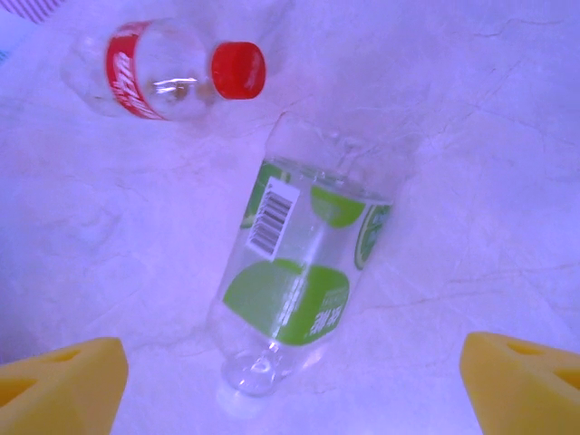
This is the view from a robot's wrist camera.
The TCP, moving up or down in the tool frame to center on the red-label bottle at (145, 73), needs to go six centimetres up.
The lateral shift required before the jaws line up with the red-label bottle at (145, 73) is eight centimetres to the left.
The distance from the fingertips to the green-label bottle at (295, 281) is six centimetres.
